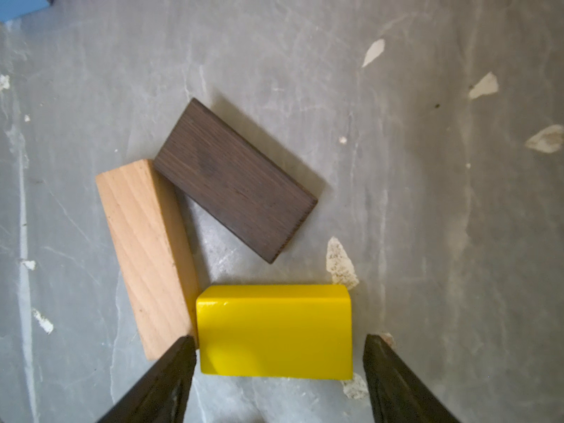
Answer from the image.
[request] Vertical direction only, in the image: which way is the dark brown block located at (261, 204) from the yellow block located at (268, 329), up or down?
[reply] Up.
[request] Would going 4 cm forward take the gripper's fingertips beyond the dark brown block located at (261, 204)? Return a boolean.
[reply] True
